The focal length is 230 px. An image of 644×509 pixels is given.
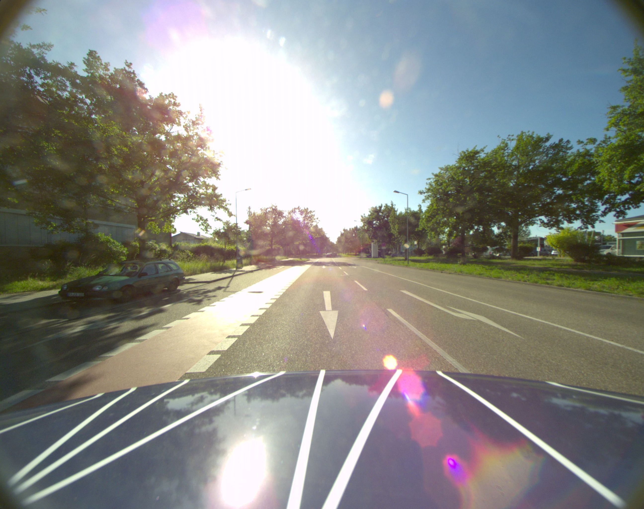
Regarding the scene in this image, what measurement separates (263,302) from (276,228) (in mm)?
41111

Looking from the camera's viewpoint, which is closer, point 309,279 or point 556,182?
point 309,279

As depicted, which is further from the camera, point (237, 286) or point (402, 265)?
point (402, 265)

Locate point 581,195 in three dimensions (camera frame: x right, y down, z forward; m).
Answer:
(20.38, -4.85, 17.87)

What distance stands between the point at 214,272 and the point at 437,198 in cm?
2000

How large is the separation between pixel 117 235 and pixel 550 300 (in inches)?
1252

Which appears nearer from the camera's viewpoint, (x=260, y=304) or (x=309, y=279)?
(x=260, y=304)

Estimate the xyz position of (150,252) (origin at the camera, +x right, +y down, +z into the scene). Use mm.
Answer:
(-16953, -420, 22253)

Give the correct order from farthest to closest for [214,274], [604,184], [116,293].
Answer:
1. [214,274]
2. [604,184]
3. [116,293]

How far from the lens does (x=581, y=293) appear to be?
8921 mm

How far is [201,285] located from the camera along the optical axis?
1275 centimetres

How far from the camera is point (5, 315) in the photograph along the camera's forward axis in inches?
250

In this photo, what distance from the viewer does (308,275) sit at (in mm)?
16302

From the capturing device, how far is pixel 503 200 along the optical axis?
16.1 meters

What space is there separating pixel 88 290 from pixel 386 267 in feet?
75.6

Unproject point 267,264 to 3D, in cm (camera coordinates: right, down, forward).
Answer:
(-746, 106, 3043)

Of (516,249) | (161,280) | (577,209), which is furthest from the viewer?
(516,249)

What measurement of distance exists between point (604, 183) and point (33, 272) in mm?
29442

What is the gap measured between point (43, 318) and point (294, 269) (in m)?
16.6

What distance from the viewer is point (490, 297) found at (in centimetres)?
828

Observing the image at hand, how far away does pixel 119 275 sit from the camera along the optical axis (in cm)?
916

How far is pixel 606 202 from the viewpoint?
49.9ft

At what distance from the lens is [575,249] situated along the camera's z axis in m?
18.9
